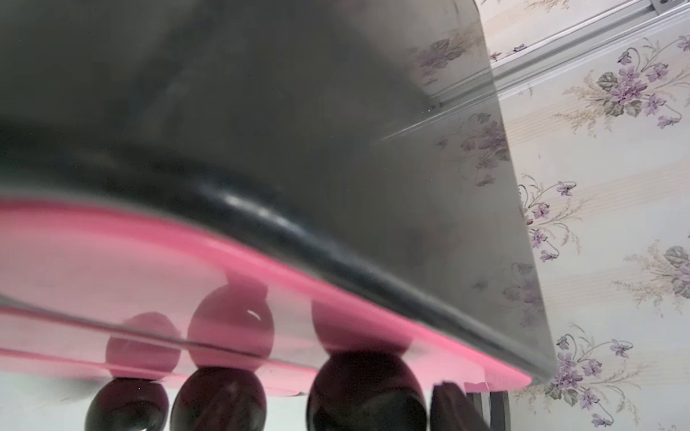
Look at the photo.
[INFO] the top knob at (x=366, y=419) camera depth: 9.1 cm
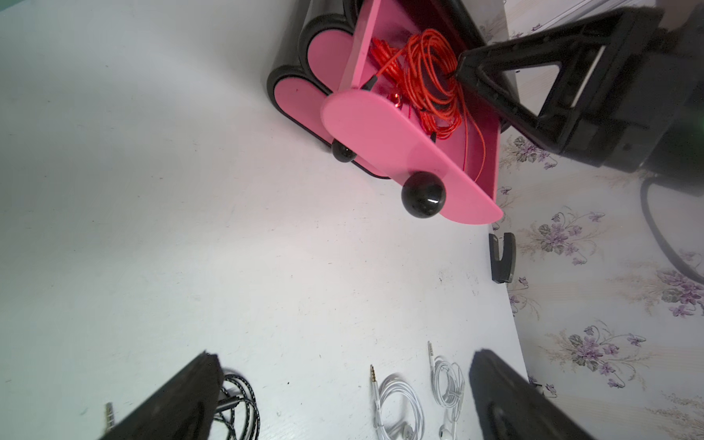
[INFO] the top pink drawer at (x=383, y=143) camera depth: 16.6 cm
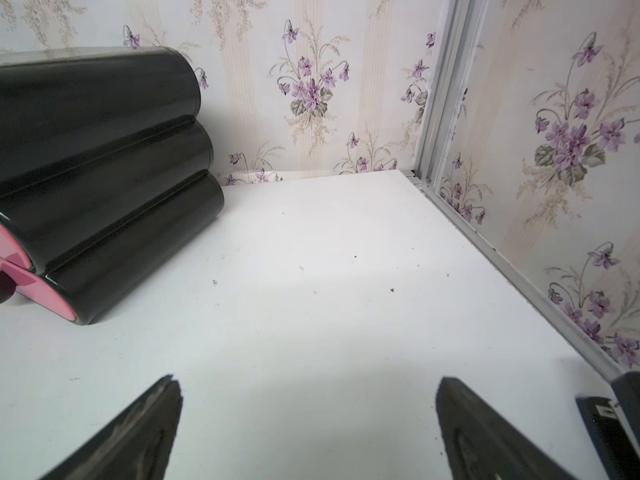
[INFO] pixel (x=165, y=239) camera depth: 27.1 cm
